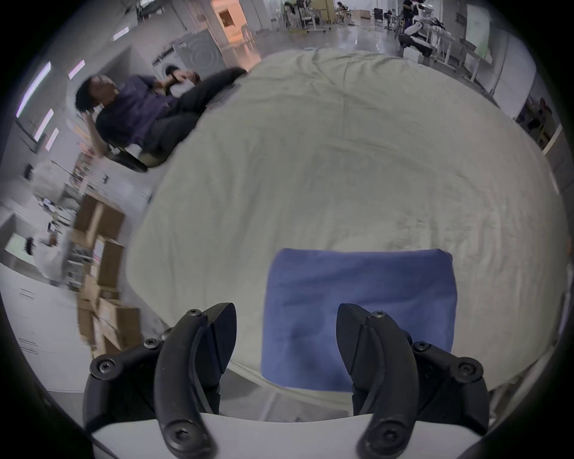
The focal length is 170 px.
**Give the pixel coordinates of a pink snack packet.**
I can't answer that: there isn't a pink snack packet in the photo.

**Locate the olive-green sheet and estimate the distance from the camera (centimetres).**
(310, 162), 29.4 centimetres

**Of the two, the spot at (178, 142) and the spot at (151, 296), which one is farther back?**
the spot at (178, 142)

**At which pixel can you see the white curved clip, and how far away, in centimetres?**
I don't see the white curved clip anywhere in the frame.

**Estimate how far from the lens the spot at (162, 129) is.**
43.0 centimetres

